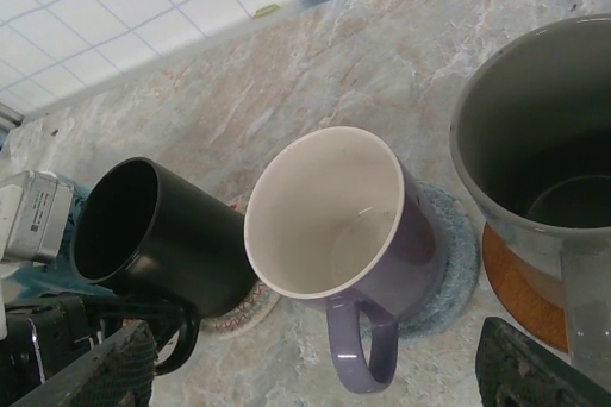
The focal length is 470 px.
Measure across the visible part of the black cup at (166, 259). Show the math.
True span ≈ 12.1 cm
Opposite edges: (93, 188), (223, 314)
Span in the image = √((223 - 93)² + (314 - 188)²) = 181 px
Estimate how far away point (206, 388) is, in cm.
31.7
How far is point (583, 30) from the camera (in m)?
0.16
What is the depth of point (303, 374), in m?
0.29
